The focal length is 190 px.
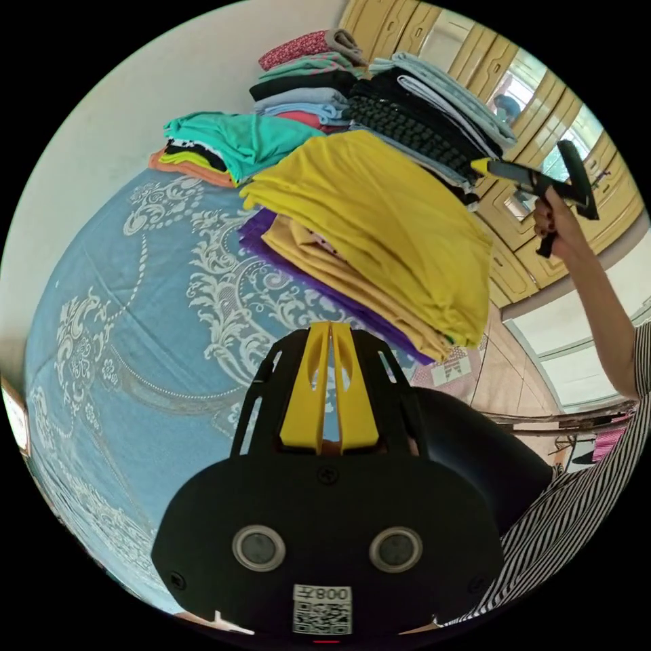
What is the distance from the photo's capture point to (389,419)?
6.7 cm

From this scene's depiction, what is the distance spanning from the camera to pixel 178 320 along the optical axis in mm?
207

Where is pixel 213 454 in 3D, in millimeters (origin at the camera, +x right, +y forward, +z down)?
(-136, 174, 147)

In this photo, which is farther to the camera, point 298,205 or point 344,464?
point 298,205

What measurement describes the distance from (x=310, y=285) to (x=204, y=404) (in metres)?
0.203

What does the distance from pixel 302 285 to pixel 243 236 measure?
0.124m

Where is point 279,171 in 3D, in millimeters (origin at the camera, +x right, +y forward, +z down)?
(-66, 201, -217)

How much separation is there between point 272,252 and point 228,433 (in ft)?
0.789

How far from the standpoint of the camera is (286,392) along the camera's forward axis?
0.253ft

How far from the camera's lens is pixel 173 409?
0.578 ft

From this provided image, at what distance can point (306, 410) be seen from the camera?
0.071 metres

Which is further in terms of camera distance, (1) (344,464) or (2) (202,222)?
(2) (202,222)

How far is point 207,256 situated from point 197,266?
0.020 metres

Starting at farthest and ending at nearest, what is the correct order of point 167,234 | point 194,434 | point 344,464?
point 167,234
point 194,434
point 344,464

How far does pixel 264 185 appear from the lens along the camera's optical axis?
7.89 inches

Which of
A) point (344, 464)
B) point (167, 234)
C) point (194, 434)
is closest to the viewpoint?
point (344, 464)

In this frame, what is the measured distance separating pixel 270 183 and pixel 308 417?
10.67 inches

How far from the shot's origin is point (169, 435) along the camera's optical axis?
0.165 m

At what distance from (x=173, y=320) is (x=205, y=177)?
0.964ft

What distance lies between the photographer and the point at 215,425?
0.608 feet

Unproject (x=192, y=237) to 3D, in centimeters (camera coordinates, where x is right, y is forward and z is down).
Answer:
(-22.0, 24.2, -15.2)

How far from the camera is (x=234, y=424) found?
0.629 ft

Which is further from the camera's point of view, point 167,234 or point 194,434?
point 167,234
